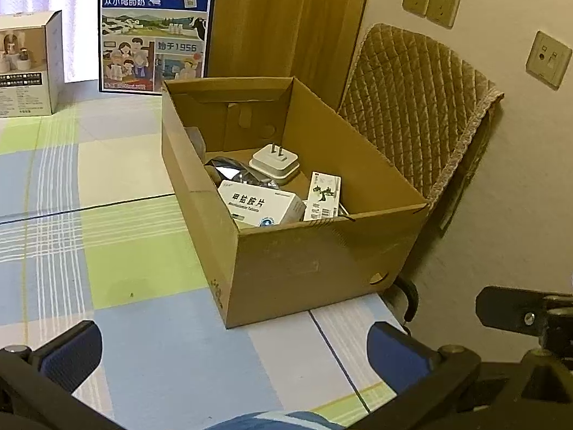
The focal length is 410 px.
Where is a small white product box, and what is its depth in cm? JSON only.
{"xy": [22, 64], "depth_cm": 61.4}
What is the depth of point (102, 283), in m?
0.424
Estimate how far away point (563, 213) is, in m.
0.583
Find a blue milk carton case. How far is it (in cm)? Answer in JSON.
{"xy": [156, 26], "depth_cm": 69.5}
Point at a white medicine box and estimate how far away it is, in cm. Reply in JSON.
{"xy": [260, 205], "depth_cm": 42.6}
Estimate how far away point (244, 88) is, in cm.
58.4
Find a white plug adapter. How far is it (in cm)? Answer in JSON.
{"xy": [274, 161], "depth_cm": 59.2}
